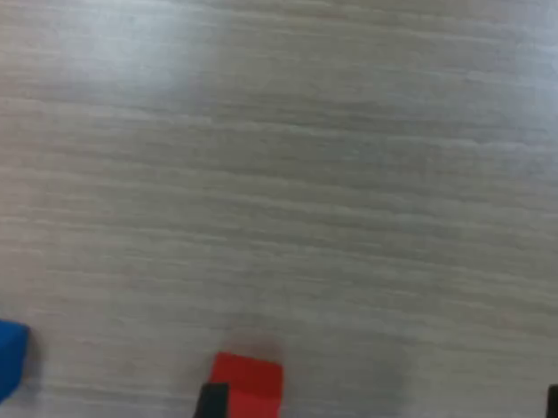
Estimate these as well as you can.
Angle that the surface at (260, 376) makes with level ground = 90°
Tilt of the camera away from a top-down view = 9°
